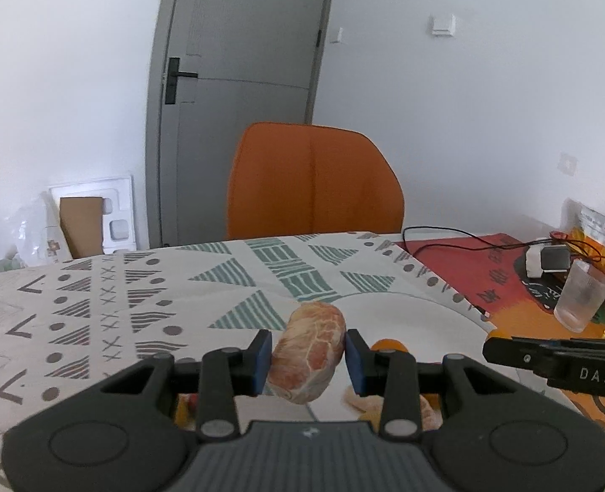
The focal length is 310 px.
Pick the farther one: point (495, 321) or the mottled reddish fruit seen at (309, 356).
point (495, 321)
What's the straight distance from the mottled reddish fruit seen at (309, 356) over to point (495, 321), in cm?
35.8 cm
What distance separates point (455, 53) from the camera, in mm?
804 mm
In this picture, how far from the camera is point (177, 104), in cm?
130.6 cm
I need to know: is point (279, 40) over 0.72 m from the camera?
yes
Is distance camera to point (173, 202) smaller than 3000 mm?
yes
